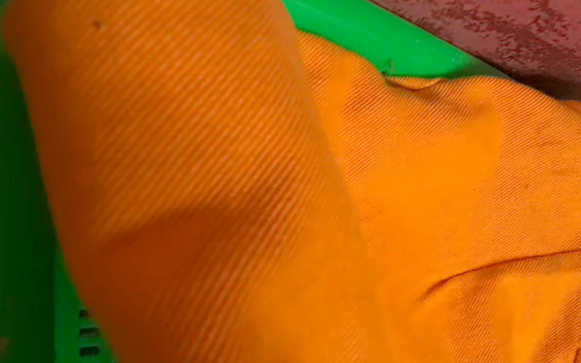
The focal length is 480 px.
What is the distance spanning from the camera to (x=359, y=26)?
0.188m

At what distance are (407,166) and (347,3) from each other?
6.8 cm

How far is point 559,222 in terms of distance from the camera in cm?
25.6

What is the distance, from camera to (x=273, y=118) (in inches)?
3.64

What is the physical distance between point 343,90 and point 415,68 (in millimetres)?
48

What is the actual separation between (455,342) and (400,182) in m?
0.084

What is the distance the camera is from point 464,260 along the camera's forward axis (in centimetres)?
23.7

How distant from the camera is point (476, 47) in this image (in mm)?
248

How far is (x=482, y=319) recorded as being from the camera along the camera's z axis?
23.8cm

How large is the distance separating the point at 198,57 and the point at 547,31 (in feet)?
0.707

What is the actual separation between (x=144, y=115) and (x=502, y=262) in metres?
0.217

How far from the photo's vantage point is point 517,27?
0.235 meters

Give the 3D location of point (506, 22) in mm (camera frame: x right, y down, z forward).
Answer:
(101, -69, 229)

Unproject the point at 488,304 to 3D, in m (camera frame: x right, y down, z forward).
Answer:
(0.099, 0.058, 0.238)

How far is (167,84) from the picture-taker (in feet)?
0.272

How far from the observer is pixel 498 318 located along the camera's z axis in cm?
24.0

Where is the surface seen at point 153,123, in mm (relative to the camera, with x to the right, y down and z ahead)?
(-23, -9, 81)

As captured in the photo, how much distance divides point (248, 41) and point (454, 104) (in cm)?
15.3
